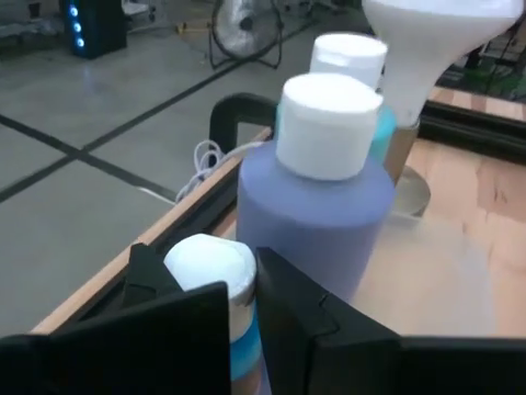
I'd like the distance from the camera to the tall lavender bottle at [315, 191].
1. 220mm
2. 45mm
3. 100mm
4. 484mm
3. 100mm
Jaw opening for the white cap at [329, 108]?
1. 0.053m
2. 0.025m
2. 0.025m
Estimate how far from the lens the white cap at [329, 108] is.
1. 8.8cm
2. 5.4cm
1. 8.8cm
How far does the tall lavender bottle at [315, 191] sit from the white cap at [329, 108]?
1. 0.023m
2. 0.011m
1. 0.023m
